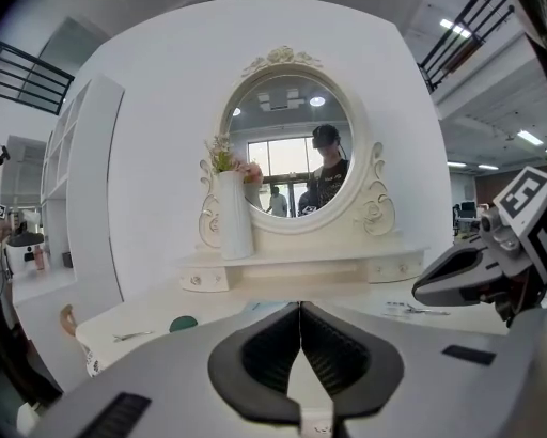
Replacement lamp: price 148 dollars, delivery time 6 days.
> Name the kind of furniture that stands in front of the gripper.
A cream dressing table
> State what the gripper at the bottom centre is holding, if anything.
Nothing
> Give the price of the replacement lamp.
The replacement lamp costs 148 dollars.
> How far would I have to move to get from the white vase at (235, 216) to the surface at (286, 115) in a straight line? A rough figure will do.
The distance separating the white vase at (235, 216) and the surface at (286, 115) is roughly 0.41 m.
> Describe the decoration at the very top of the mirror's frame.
It has a carved, raised floral ornament.
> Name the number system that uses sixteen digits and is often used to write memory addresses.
Hexadecimal
